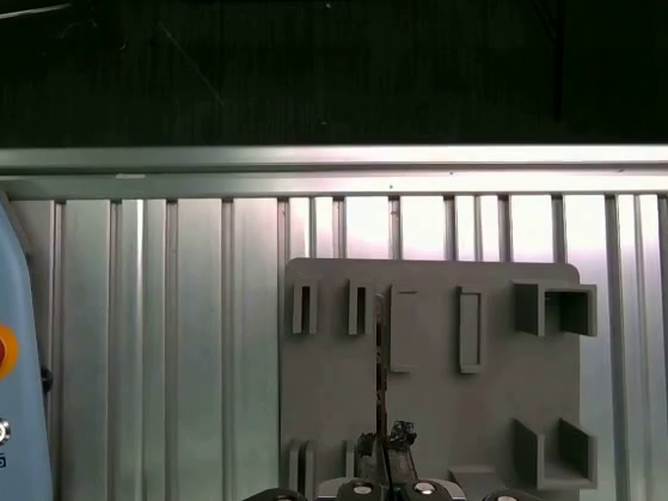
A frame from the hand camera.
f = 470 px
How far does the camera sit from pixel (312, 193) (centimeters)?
Close to 34.0 centimeters.

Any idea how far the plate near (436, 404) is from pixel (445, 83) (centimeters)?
That's roughly 97.0 centimeters.

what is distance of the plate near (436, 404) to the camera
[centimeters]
It's roughly 32.2 centimeters from the lens.

